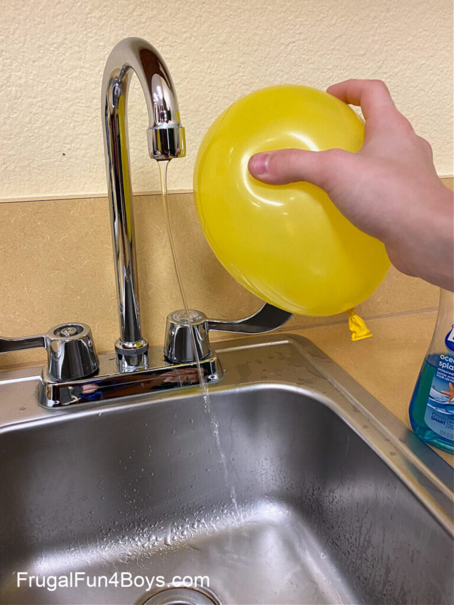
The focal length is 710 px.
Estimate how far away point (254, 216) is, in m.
0.50
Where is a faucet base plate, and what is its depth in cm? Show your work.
Location: (125, 380)
Edge pixels: (38, 393), (221, 368)
Size in the image = √((221 - 38)² + (393 - 368)²) = 185 px
Actual size ≈ 16.2 cm
Distance from the camera = focal length · actual size / size in the image = 710 · 16.2 / 185 = 62.2 cm
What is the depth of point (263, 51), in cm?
65.3
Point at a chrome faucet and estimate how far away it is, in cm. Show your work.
Location: (120, 171)
Edge pixels: (125, 369), (140, 40)
Size in the image = √((140 - 125)² + (369 - 40)²) = 329 px
Actual size ≈ 25.2 cm
Distance from the camera = focal length · actual size / size in the image = 710 · 25.2 / 329 = 54.4 cm
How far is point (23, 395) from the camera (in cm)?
62.8
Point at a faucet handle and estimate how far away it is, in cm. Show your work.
Location: (204, 325)
Edge pixels: (165, 341), (291, 313)
Size in the image = √((291 - 165)² + (341 - 313)²) = 129 px
Actual size ≈ 11.5 cm
Distance from the camera = focal length · actual size / size in the image = 710 · 11.5 / 129 = 63.3 cm
